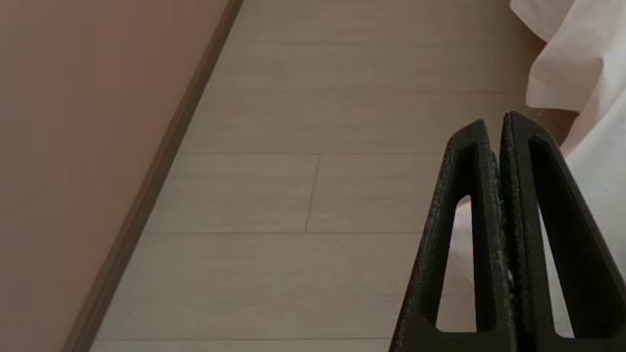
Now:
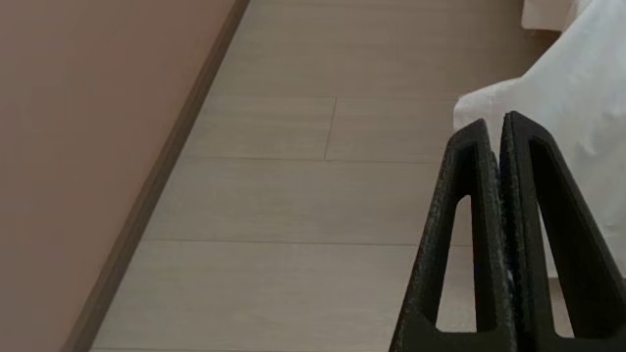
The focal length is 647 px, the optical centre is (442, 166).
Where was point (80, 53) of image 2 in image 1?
[4, 145]
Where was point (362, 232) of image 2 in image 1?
[348, 324]
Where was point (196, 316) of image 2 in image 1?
out of view
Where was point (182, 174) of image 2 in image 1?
[143, 255]
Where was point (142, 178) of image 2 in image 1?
[95, 269]
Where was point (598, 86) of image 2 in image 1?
out of view
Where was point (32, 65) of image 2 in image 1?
out of view
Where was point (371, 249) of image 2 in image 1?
[358, 345]
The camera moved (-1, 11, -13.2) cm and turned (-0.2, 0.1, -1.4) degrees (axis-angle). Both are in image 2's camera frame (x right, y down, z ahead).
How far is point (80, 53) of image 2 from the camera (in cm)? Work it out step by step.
In image 1: (4, 145)
Lens distortion: small
Corrected for the turn = (4, 145) rotated by (0.2, -0.1, 1.4) degrees = (3, 132)
Disparity in y = 132 − 53 = 79 px
Pixels from centre = 132 − 166 = -34 px
Depth = (focal length × move down − pixels from centre × move ahead) / disparity = (647 × 11 − (-34) × (-13.2)) / 79 = (7117 − 448.8) / 79 = 6668.2 / 79 = 84.4 cm
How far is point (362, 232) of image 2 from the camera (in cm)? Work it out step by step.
In image 1: (348, 324)
Lens distortion: small
Corrected for the turn = (348, 324) rotated by (0.2, -0.1, 1.4) degrees = (343, 319)
Disparity in y = 319 − 232 = 87 px
Pixels from centre = 319 − 166 = 153 px
Depth = (focal length × move down − pixels from centre × move ahead) / disparity = (647 × 11 − 153 × (-13.2)) / 87 = (7117 − (-2019.6)) / 87 = 9136.6 / 87 = 105.0 cm
